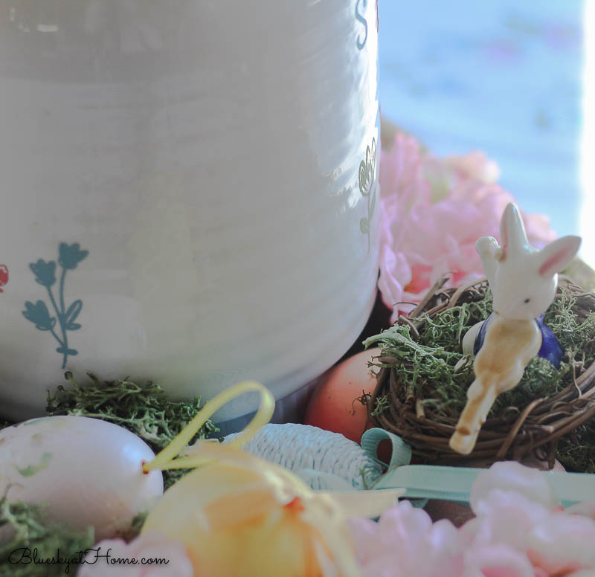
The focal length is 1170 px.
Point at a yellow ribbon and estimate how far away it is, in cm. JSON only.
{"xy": [204, 416], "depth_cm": 30.9}
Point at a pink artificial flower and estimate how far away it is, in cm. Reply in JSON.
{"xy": [438, 219], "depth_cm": 44.0}
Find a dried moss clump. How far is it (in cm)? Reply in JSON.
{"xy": [132, 412], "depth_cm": 34.6}
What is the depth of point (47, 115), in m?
0.310
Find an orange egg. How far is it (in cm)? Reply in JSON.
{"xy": [343, 397], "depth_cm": 38.6}
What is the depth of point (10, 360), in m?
0.358
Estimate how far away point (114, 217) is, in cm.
32.2
